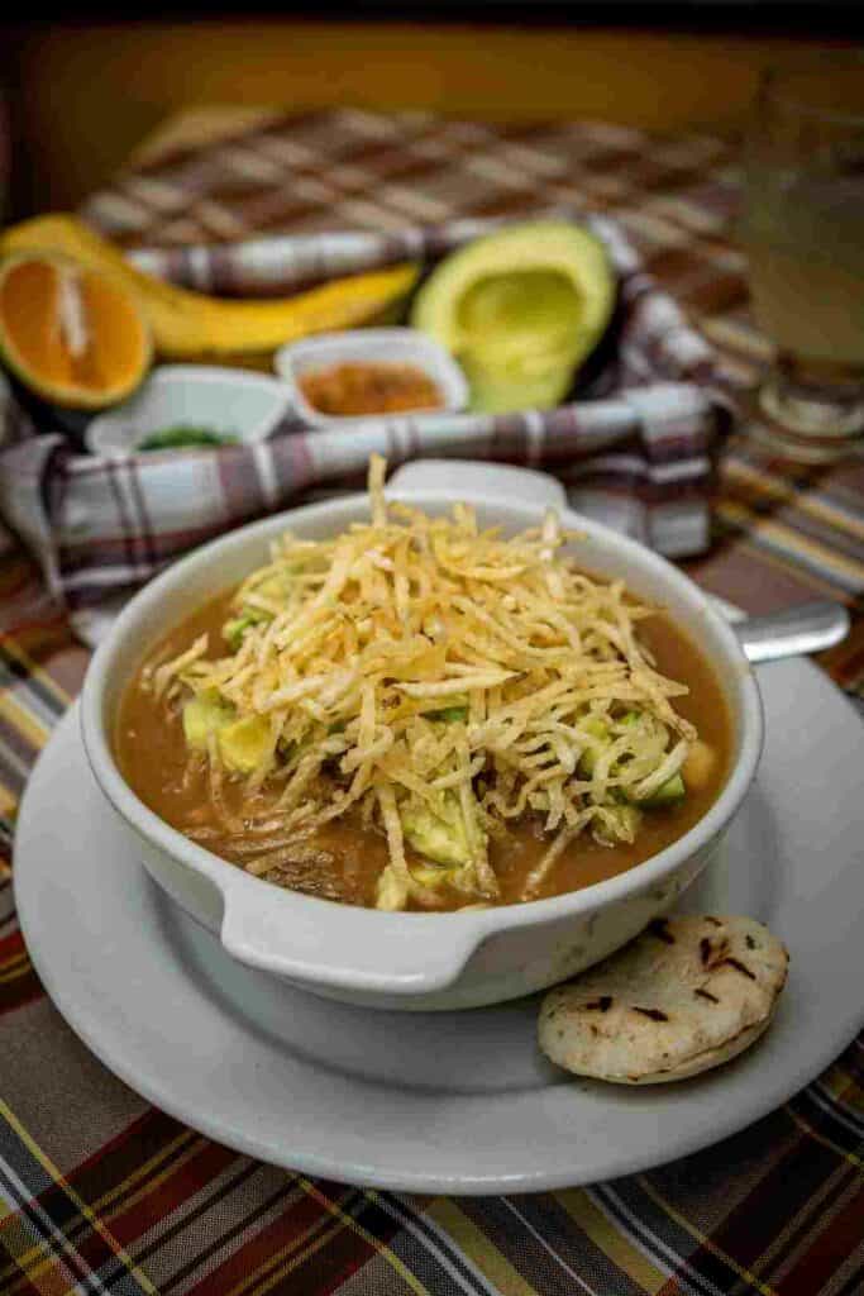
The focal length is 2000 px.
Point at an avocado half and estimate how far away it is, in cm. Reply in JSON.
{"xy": [520, 311], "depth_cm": 80.1}
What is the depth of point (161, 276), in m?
0.803
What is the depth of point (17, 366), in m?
0.694
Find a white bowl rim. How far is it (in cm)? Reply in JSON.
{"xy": [377, 920], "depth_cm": 43.2}
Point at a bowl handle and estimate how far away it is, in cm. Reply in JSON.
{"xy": [342, 940], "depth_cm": 42.8}
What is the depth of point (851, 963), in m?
0.475
